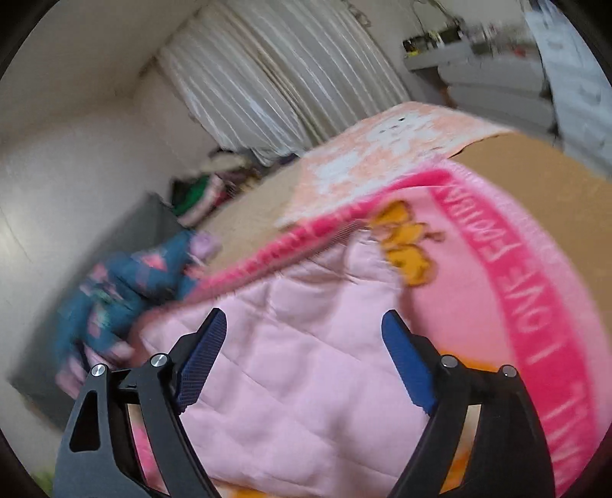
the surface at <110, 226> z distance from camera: 152.3 cm
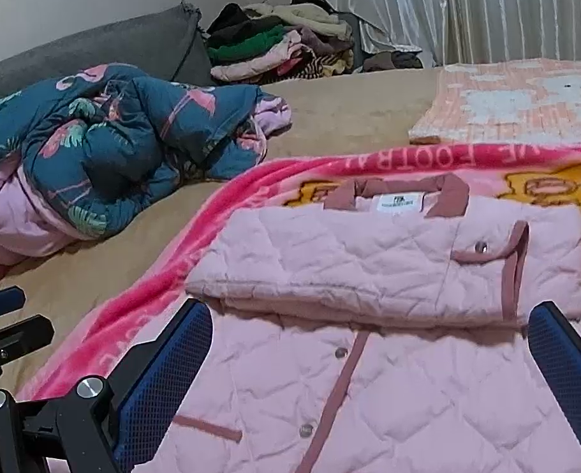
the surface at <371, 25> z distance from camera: 248.4 cm
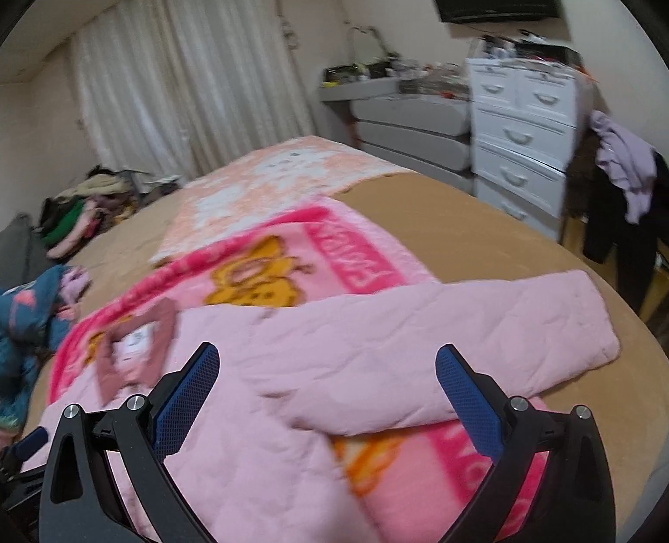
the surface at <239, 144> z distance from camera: 224.4 cm
